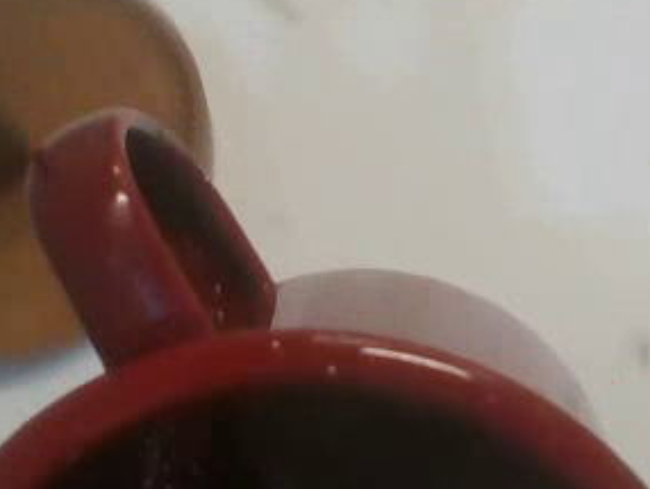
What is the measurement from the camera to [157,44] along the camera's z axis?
0.490 metres

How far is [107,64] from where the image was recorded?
49.2 cm

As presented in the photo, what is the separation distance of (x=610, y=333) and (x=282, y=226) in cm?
11.5

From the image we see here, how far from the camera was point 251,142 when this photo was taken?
0.476 m

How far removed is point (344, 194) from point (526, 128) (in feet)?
0.210

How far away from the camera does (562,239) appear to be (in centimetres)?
43.6

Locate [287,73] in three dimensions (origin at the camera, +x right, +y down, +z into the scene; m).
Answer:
(-0.013, -0.059, 0.483)

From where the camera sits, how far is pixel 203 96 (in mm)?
484

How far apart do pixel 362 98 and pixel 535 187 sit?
0.069 m

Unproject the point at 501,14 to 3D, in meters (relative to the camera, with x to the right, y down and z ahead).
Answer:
(0.060, -0.078, 0.473)

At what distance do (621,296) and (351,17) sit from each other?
0.461ft

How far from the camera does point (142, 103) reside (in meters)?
0.482

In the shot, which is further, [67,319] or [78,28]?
[78,28]

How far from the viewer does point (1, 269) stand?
0.462 meters

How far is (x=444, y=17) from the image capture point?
1.568 feet

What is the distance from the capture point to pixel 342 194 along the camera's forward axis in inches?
18.12

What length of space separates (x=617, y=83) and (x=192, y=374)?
13.52 inches

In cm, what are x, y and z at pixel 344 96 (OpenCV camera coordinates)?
(0.7, -5.0, 47.4)

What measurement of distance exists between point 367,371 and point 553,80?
13.38 inches
